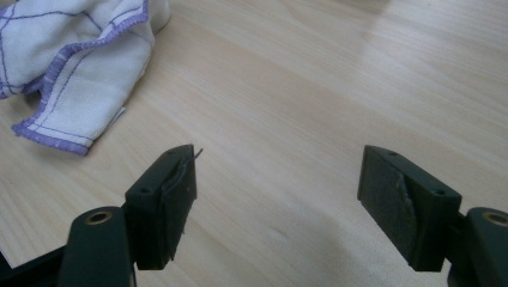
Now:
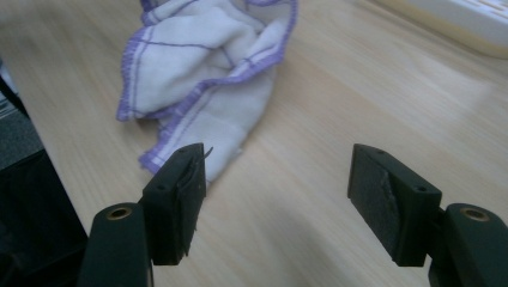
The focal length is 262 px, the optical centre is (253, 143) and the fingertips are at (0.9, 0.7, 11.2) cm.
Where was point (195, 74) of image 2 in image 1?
[63, 42]
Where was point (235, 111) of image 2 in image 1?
[109, 73]
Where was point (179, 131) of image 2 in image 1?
[53, 97]
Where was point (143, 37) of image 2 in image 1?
[4, 14]
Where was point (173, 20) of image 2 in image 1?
out of view
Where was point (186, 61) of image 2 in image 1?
[46, 28]
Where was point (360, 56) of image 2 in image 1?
[240, 12]
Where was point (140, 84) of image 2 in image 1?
[7, 58]
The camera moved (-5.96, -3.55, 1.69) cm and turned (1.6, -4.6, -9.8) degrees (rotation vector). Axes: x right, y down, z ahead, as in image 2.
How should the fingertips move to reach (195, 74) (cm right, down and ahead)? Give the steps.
In image 1: (63, 42)
Lens distortion: small
Without the rotation = (63, 42) rotated by (-1.6, 4.6, 9.8) degrees = (113, 28)
Disparity in x = 113 − 195 = -82 px
Pixels from centre = 113 − 253 = -140 px
Depth = (focal length × move right − pixels from centre × move ahead) / disparity = (262 × (-5.96) − (-140) × 1.69) / (-82) = (-1561.52 − (-236.6)) / (-82) = -1324.92 / (-82) = 16.2 cm
Right of the camera = (x − centre x) × depth / focal length = (195 − 253) × 16.2 / 262 = -3.6 cm
Down from the camera = (y − centre y) × depth / focal length = (74 − 143) × 16.2 / 262 = -4.3 cm
Offset = (right, down, depth) − fingertips = (-3.6, -4.3, 16.2) − (0.9, 0.7, 11.2) = (-4.5, -5.0, 5.0) cm
Would the fingertips close on that exact spot? no
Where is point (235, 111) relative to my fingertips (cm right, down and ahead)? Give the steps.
In image 1: (109, 73)
Lens distortion: small
Without the rotation = (109, 73) rotated by (-1.6, 4.6, 9.8) degrees = (149, 63)
Disparity in x = 149 − 235 = -86 px
Pixels from centre = 149 − 253 = -104 px
Depth = (focal length × move right − pixels from centre × move ahead) / disparity = (262 × (-5.96) − (-104) × 1.69) / (-86) = (-1561.52 − (-175.76)) / (-86) = -1385.76 / (-86) = 16.1 cm
Right of the camera = (x − centre x) × depth / focal length = (235 − 253) × 16.1 / 262 = -1.1 cm
Down from the camera = (y − centre y) × depth / focal length = (111 − 143) × 16.1 / 262 = -2.0 cm
Offset = (right, down, depth) − fingertips = (-1.1, -2.0, 16.1) − (0.9, 0.7, 11.2) = (-2.0, -2.7, 4.9) cm
Would the fingertips close on that exact spot? no
